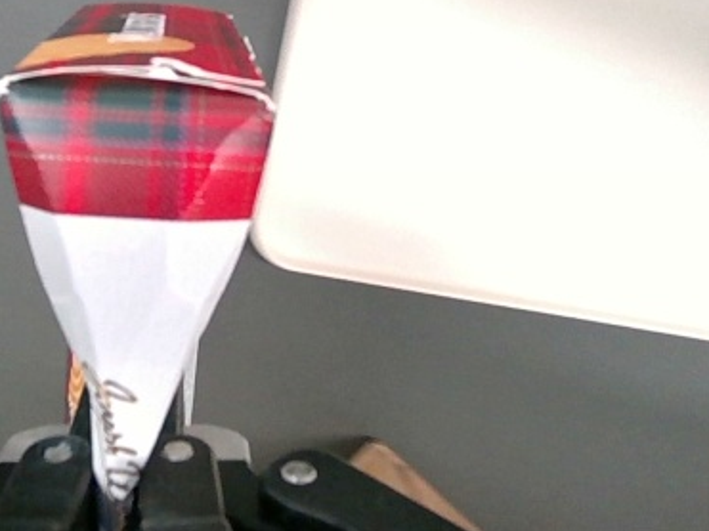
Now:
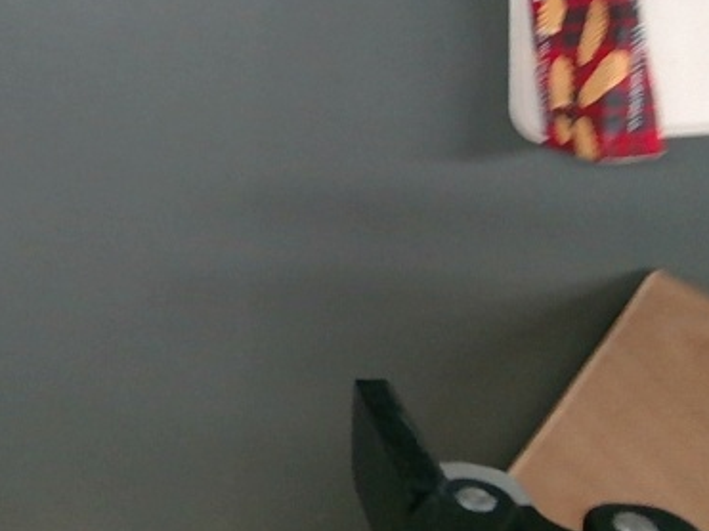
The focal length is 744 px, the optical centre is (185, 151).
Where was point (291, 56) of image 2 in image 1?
hidden
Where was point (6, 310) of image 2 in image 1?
out of view
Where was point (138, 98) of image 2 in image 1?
out of view
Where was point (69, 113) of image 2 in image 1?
out of view
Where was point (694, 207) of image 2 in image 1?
[433, 377]
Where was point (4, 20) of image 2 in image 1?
out of view
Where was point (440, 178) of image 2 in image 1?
hidden
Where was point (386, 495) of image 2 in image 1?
on the gripper
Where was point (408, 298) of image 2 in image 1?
hidden
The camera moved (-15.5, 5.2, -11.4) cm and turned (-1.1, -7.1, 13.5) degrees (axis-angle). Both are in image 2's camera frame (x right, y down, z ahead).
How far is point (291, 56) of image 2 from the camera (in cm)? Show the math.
In image 1: hidden, so can't triangulate
Depth by eye ≈ 62.6 cm
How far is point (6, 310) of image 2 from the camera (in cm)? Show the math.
In image 1: out of view, so can't triangulate
Depth by eye ≈ 68.9 cm
